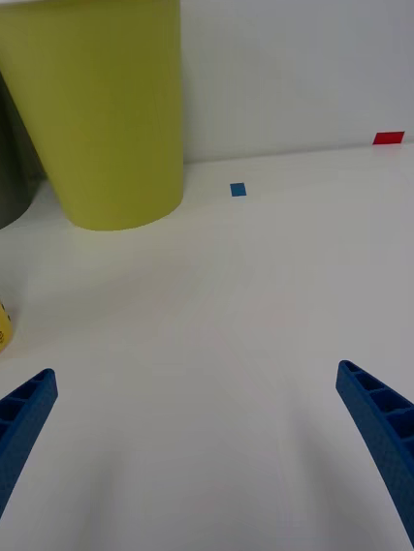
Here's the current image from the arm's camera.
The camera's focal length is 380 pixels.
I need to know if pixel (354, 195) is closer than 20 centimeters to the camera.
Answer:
no
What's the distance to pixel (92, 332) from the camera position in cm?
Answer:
31.7 centimeters
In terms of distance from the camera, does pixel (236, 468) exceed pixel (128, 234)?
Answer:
no
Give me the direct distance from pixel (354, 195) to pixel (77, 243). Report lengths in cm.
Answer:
33.8 centimeters
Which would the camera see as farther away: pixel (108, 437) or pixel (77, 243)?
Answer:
pixel (77, 243)
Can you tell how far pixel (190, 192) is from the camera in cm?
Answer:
51.2 centimeters
